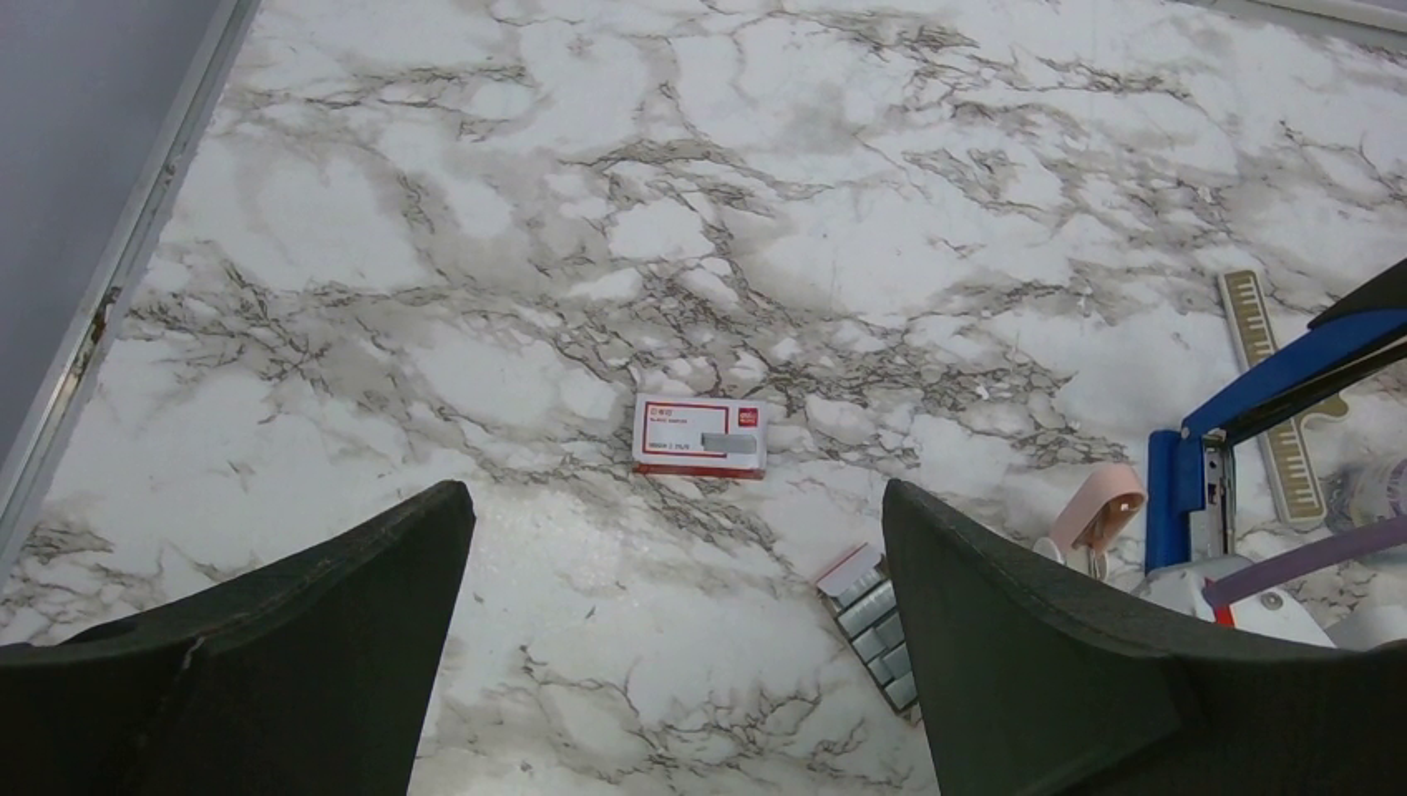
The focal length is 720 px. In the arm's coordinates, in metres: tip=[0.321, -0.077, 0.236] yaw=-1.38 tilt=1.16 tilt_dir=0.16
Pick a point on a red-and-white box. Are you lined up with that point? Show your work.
Red-and-white box: pixel (701, 435)
Where the gripper would land if lowered straight down: (658, 570)
Error right in the image ≈ 0.020 m
Error up in the image ≈ 0.066 m
Image right, in the arm's axes = (cos(yaw), sin(yaw)) = (cos(-1.38), sin(-1.38)) = (0.190, -0.982)
Image up, in the arm's axes = (-sin(yaw), cos(yaw)) = (0.982, 0.190)
Move = error right × image right + error up × image up = 0.020 × (0.190, -0.982) + 0.066 × (0.982, 0.190) = (0.069, -0.007) m
New position = tip + move = (0.321, -0.077) + (0.069, -0.007) = (0.390, -0.084) m
Distance to move = √(0.069² + (-0.007)²) = 0.069 m
Lined up (within 0.02 m)? 0.069 ≥ 0.02, so no
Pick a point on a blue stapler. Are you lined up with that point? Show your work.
Blue stapler: pixel (1351, 344)
Where the gripper would land if lowered straight down: (658, 570)
Error right in the image ≈ 0.281 m
Error up in the image ≈ 0.084 m
Image right, in the arm's axes = (cos(yaw), sin(yaw)) = (cos(-1.38), sin(-1.38)) = (0.190, -0.982)
Image up, in the arm's axes = (-sin(yaw), cos(yaw)) = (0.982, 0.190)
Move = error right × image right + error up × image up = 0.281 × (0.190, -0.982) + 0.084 × (0.982, 0.190) = (0.136, -0.260) m
New position = tip + move = (0.321, -0.077) + (0.136, -0.260) = (0.457, -0.337) m
Distance to move = √(0.136² + (-0.260)²) = 0.293 m
Lined up (within 0.02 m)? 0.293 ≥ 0.02, so no
